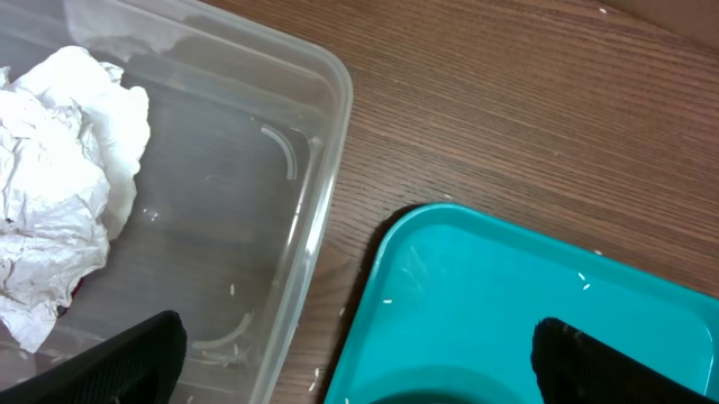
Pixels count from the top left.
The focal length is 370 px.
[request] Left or right: where is the teal tray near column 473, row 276 relative to the jaws?
[reply] right
[request] how far do the fingers have to go forward to get to the teal tray
No need to be exact.
[reply] 6 in
[request] How far does the arm still need to advance before the fingertips are even with the tissue near column 73, row 118? No need to be exact.
[reply] 4 in
[request] Side offset from my fingertips to the tissue near column 73, row 118? No need to be exact.
[reply] left by 6 in
